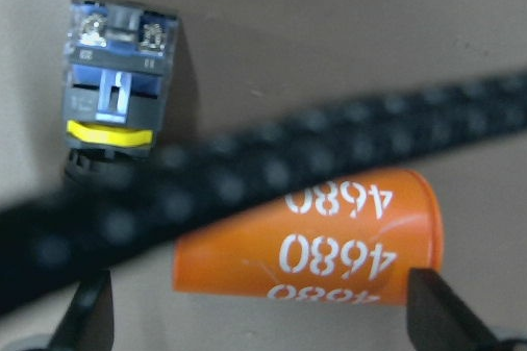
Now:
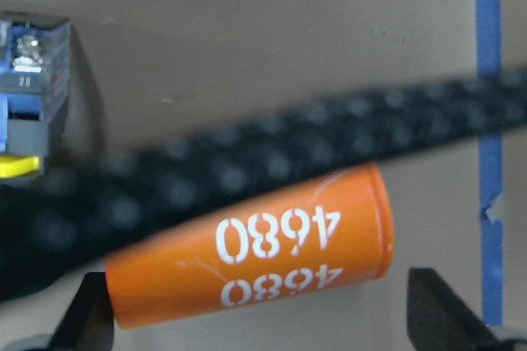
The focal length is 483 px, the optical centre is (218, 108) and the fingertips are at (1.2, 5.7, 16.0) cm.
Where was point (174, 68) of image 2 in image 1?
[266, 63]
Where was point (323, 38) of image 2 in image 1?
[408, 45]
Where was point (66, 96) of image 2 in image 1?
[169, 81]
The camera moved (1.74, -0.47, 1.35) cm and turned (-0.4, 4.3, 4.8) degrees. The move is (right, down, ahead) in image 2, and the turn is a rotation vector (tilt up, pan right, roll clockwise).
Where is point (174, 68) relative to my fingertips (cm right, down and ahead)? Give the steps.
Same point in image 1: (266, 63)
Lens distortion: small
With the camera's turn undone = (266, 63) rotated by (0.4, -4.3, -4.8) degrees = (226, 57)
Disparity in x = 226 − 174 = 52 px
Pixels from centre = 226 − 218 = 8 px
Depth = (focal length × move right − pixels from centre × move ahead) / disparity = (483 × 1.74 − 8 × 1.35) / 52 = (840.42 − 10.8) / 52 = 829.62 / 52 = 16.0 cm
Right of the camera = (x − centre x) × depth / focal length = (174 − 218) × 16.0 / 483 = -1.5 cm
Down from the camera = (y − centre y) × depth / focal length = (68 − 108) × 16.0 / 483 = -1.3 cm
From the fingertips = (right, down, depth) − fingertips = (-1.5, -1.3, 16.0) − (1.2, 5.7, 16.0) = (-2.7, -7.0, 0.0) cm
If I closed now, would that point be between the fingertips? no
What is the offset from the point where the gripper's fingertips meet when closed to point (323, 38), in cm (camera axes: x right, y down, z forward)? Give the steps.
Same point in image 1: (408, 45)
Lens distortion: small
With the camera's turn undone = (408, 45) rotated by (0.4, -4.3, -4.8) degrees = (362, 29)
Disparity in x = 362 − 323 = 39 px
Pixels from centre = 362 − 218 = 144 px
Depth = (focal length × move right − pixels from centre × move ahead) / disparity = (483 × 1.74 − 144 × 1.35) / 39 = (840.42 − 194.4) / 39 = 646.02 / 39 = 16.6 cm
Right of the camera = (x − centre x) × depth / focal length = (323 − 218) × 16.6 / 483 = 3.6 cm
Down from the camera = (y − centre y) × depth / focal length = (38 − 108) × 16.6 / 483 = -2.4 cm
From the fingertips = (right, down, depth) − fingertips = (3.6, -2.4, 16.6) − (1.2, 5.7, 16.0) = (2.4, -8.1, 0.6) cm
If I closed now, would that point be between the fingertips? no
